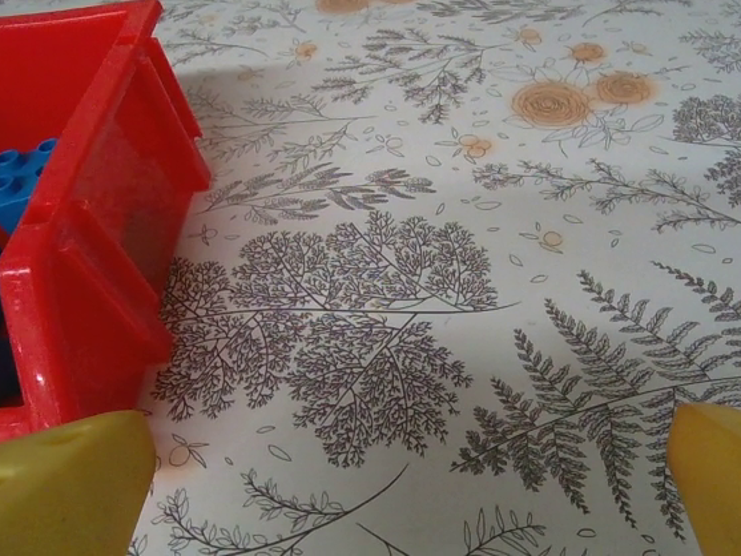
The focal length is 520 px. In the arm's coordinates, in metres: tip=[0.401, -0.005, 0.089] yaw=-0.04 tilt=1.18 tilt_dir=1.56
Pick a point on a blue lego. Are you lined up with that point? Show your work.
Blue lego: at (15, 177)
Where the gripper would land if lowered vertically: (429, 536)
Error right in the image ~ -0.153 m
Error up in the image ~ 0.115 m
Image right, in the arm's axes = (cos(yaw), sin(yaw)) = (cos(-0.04), sin(-0.04)) = (0.999, -0.040)
Image up, in the arm's axes = (-sin(yaw), cos(yaw)) = (0.040, 0.999)
Move = error right * image right + error up * image up = -0.153 * (0.999, -0.040) + 0.115 * (0.040, 0.999) = (-0.148, 0.121) m
Goal = tip + move = (0.401, -0.005) + (-0.148, 0.121) = (0.253, 0.116) m
Length of the move = sqrt((-0.148)**2 + 0.121**2) = 0.191 m
Lined up (within 0.02 m)? 0.191 >= 0.02, so no
